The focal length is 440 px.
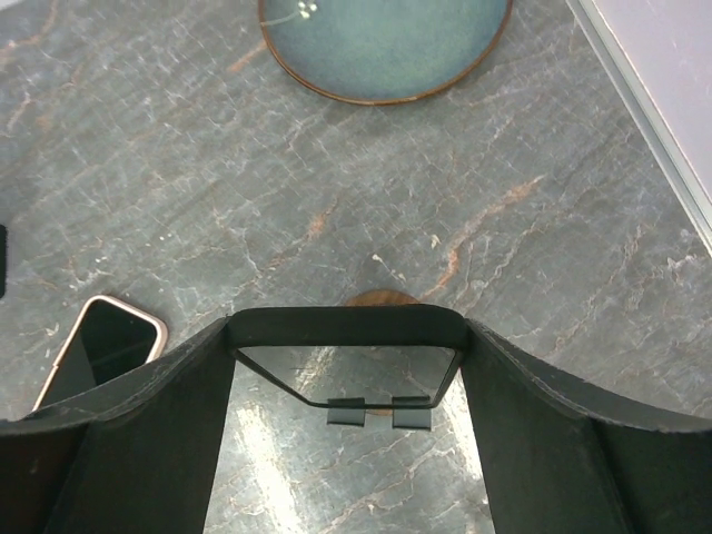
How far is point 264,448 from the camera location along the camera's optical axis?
0.334m

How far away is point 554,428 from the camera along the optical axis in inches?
3.07

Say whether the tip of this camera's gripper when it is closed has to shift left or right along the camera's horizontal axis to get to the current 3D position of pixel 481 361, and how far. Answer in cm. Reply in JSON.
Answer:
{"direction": "right", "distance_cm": 3.8}

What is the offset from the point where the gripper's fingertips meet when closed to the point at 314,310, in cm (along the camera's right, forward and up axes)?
(-1.1, -0.9, 0.7)

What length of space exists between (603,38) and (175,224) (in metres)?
0.396

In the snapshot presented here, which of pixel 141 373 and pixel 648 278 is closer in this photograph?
pixel 141 373

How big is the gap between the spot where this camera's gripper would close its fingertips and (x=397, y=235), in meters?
0.210

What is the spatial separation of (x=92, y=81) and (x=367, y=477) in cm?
42.6

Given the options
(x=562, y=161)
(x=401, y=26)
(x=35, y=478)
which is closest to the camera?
(x=35, y=478)

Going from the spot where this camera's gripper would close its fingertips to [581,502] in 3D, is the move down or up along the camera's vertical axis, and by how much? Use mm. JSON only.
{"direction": "down", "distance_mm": 17}

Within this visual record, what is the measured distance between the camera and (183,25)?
404mm

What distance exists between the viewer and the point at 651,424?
0.061 meters

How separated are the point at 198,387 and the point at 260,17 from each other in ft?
1.177

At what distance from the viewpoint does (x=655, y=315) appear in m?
0.319

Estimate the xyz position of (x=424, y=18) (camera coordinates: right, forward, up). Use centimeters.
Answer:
(6.0, 36.9, 21.4)

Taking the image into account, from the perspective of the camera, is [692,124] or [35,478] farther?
[692,124]

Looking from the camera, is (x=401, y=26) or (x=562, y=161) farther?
(x=401, y=26)

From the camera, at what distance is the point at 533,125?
0.353 metres

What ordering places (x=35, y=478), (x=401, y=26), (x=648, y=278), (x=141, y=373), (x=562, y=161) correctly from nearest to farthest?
(x=35, y=478) < (x=141, y=373) < (x=648, y=278) < (x=562, y=161) < (x=401, y=26)

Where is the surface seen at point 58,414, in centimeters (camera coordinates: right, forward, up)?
(-5.0, 7.3, -2.5)

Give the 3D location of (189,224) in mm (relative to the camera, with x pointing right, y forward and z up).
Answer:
(-140, 371, 37)

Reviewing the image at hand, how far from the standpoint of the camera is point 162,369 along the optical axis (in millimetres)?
98

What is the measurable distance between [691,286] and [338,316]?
31.3 centimetres

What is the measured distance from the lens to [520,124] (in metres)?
0.354

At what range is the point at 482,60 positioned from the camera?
367mm

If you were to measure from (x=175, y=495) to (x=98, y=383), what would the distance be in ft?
0.998

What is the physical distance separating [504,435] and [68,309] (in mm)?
387
